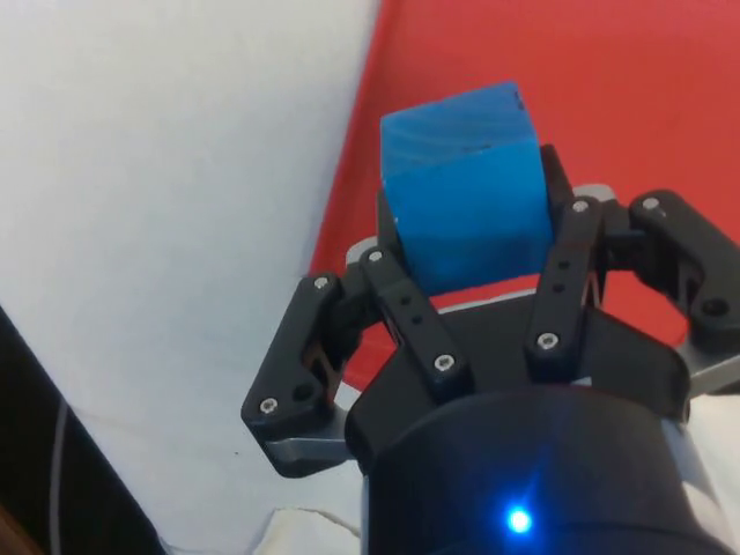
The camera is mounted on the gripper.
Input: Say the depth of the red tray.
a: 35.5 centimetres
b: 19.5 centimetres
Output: a: 35.5 centimetres
